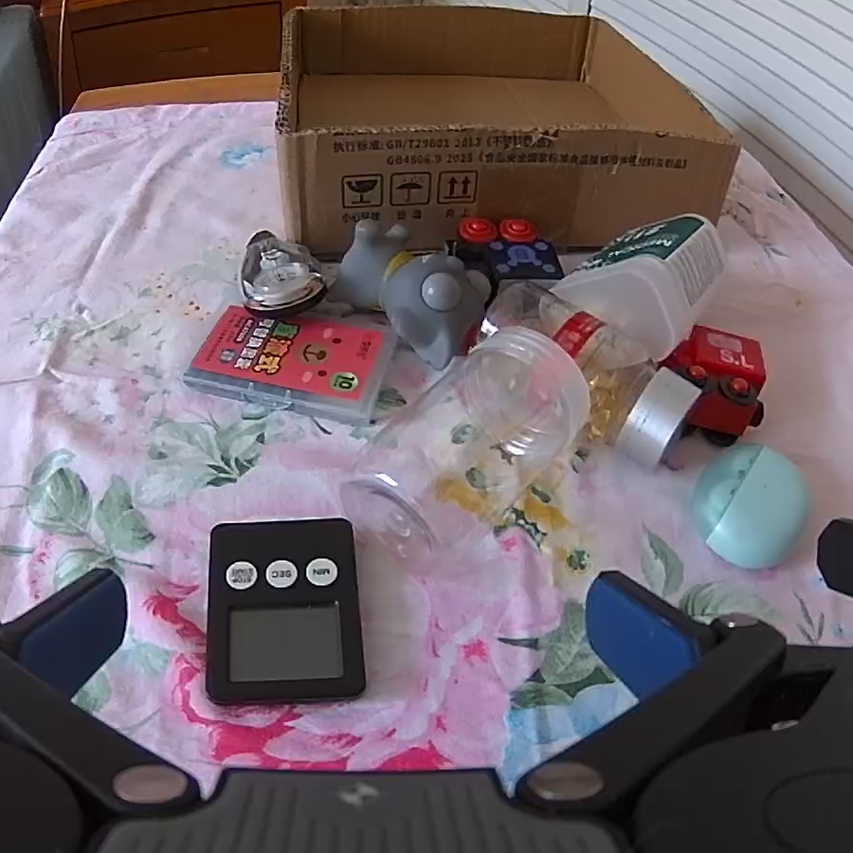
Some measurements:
- the black digital timer aperture needed (centimetres): 5.1
- distant one of the nightstand, the grey toy elephant: nightstand
